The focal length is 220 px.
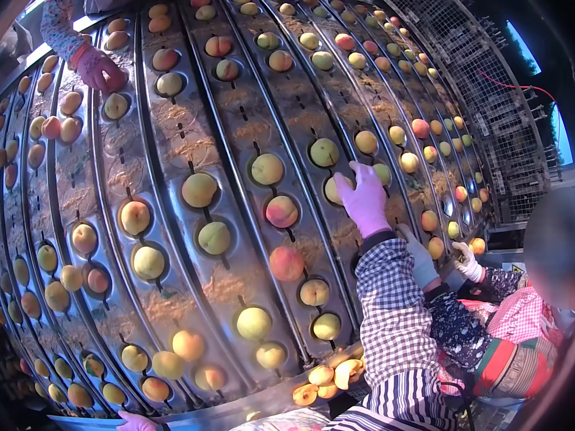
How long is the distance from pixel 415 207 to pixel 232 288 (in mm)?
525

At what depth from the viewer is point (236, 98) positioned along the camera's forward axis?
43.2 centimetres

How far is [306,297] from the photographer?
1.387ft

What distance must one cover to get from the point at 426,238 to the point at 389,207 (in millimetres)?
179

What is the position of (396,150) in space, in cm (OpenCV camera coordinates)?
(31.6, -18.6, 56.2)

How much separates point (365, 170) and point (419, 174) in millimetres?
301

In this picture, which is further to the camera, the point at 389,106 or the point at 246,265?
the point at 389,106

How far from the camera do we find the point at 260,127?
1.464ft

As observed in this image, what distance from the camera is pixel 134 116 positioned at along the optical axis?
35.6cm

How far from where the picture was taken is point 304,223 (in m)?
0.457

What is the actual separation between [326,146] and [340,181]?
0.094 m

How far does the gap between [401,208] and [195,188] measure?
1.643ft

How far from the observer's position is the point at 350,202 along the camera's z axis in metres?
0.393

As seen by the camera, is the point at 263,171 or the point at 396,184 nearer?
the point at 263,171

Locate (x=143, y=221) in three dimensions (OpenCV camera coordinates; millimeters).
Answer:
(-266, 12, 346)

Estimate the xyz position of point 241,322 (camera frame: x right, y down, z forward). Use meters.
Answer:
(-0.083, 0.201, 0.374)

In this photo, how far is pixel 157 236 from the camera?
364mm

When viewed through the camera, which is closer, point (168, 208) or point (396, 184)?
point (168, 208)

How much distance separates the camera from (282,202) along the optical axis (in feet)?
1.370

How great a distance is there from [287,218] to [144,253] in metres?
0.277

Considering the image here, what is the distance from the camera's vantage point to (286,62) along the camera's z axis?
46.3 centimetres
